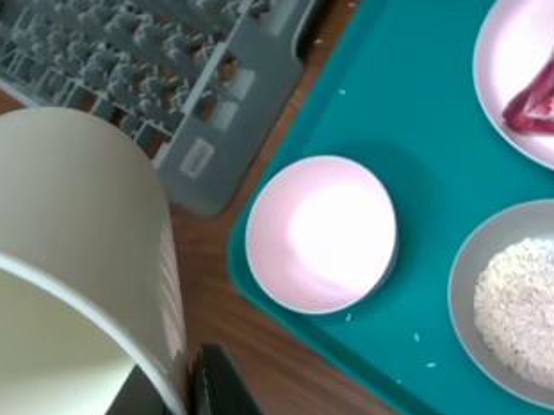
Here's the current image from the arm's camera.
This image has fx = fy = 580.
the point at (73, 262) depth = 2.8 inches
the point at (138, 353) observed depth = 2.8 inches
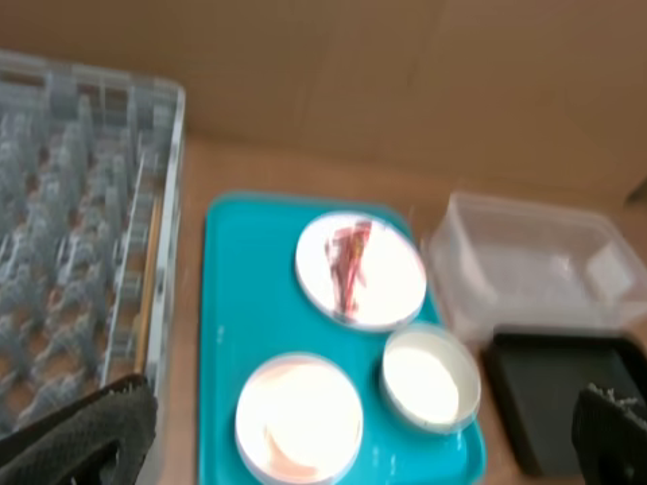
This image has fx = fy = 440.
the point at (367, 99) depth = 27.8 inches
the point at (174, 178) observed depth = 19.9 inches
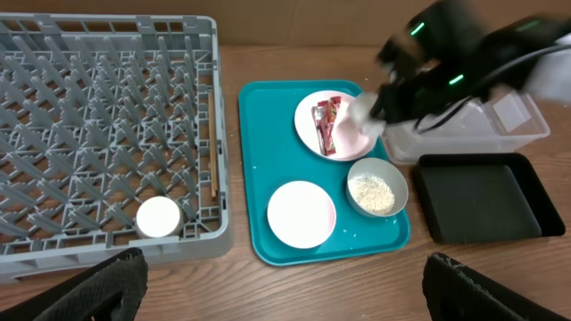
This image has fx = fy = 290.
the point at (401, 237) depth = 21.6 inches
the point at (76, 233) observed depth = 18.5 inches
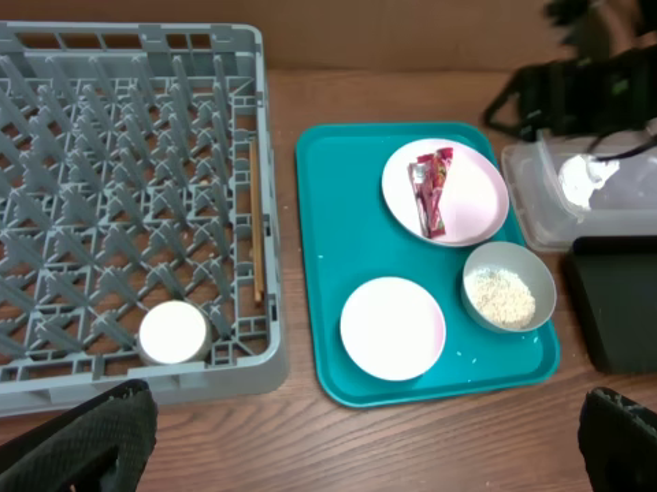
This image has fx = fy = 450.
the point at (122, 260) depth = 22.3 inches
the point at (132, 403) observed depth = 3.6 inches
